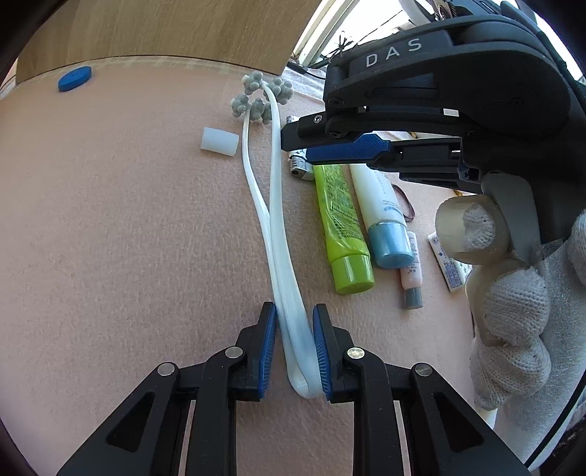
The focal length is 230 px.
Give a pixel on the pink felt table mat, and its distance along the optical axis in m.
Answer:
(128, 238), 0.109 m

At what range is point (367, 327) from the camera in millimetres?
160

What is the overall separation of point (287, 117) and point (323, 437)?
295 mm

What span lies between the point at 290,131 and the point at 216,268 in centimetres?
9.2

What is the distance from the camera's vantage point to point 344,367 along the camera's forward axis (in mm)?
74

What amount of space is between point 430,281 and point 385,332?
0.103 m

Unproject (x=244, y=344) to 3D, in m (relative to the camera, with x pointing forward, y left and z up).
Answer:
(0.084, 0.020, -0.038)

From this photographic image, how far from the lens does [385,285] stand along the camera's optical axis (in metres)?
0.186

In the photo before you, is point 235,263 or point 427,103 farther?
point 235,263

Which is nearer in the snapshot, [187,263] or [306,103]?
[187,263]

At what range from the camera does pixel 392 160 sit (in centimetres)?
11.9

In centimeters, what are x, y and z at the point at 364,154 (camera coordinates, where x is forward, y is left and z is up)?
(12.5, -4.3, 5.9)

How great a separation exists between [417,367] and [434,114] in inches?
3.89

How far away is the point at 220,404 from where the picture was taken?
0.167 feet

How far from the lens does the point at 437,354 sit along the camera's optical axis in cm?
18.5

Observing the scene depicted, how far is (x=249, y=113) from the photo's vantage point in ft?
0.587

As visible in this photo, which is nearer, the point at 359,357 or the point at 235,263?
the point at 359,357

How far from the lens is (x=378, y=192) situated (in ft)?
0.582
